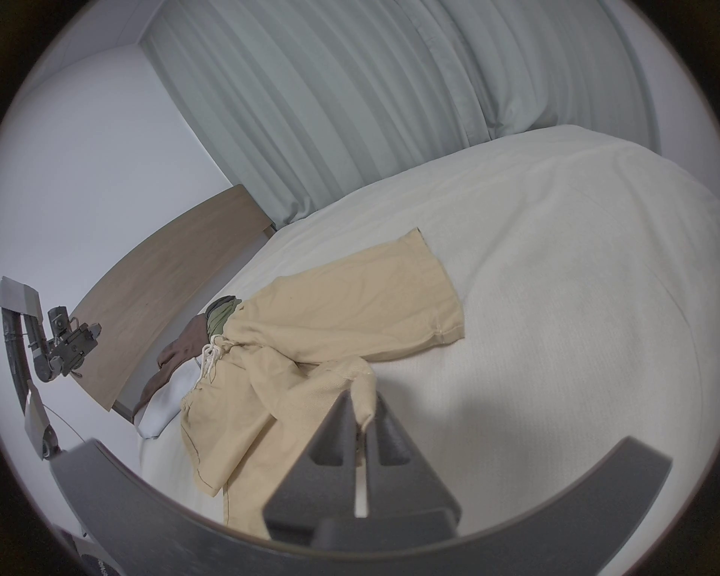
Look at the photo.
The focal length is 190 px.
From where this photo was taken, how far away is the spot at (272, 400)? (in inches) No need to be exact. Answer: Roughly 6 in.
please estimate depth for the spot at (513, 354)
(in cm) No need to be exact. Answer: The spot at (513, 354) sits about 11 cm away.
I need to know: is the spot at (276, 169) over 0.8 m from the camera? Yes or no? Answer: yes
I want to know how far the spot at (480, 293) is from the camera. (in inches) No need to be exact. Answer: Roughly 6 in from the viewpoint.
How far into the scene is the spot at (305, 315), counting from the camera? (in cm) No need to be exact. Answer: Approximately 27 cm.
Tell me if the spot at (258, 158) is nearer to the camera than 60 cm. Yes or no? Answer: no
